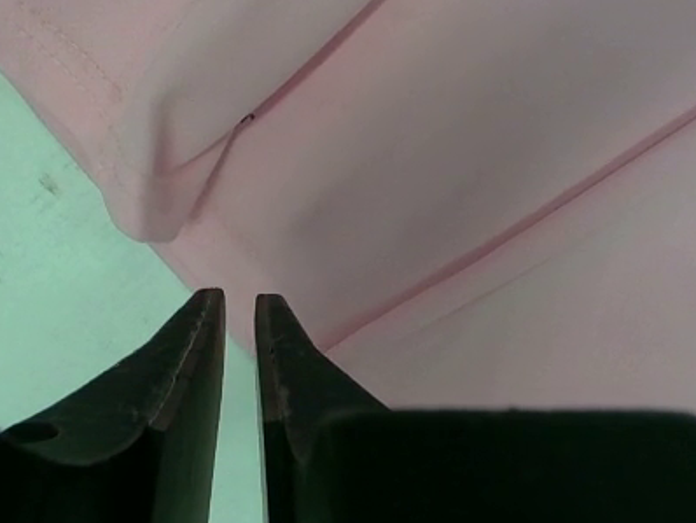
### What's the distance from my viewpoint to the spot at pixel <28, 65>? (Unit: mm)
About 187 mm.

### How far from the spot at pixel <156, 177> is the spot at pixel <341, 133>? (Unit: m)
About 0.055 m.

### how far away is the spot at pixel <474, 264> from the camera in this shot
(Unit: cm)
About 19.7 cm.

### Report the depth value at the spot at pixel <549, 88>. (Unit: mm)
About 182 mm.

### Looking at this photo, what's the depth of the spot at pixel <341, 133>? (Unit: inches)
About 7.4 in.

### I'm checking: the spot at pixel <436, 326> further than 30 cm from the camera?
Nope.

